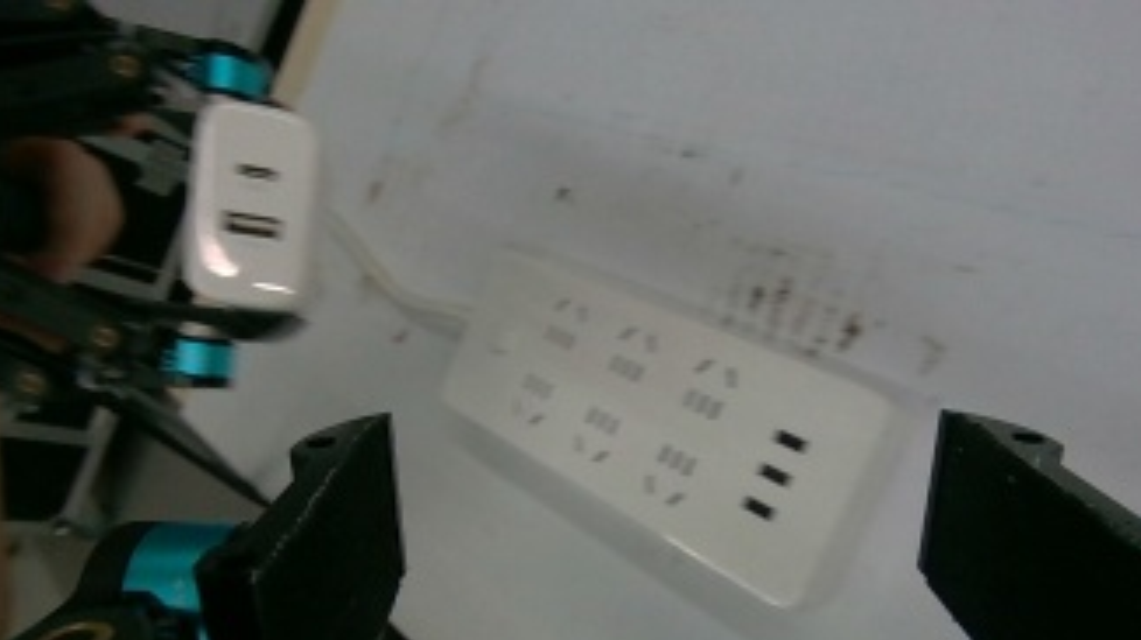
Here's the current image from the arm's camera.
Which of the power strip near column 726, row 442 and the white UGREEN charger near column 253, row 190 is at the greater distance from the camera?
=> power strip
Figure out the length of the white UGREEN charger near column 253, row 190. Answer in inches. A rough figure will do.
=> 2
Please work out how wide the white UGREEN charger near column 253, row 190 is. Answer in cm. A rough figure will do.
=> 3
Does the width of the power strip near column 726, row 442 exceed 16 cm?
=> no
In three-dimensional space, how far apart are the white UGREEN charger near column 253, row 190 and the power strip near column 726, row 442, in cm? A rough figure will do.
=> 19
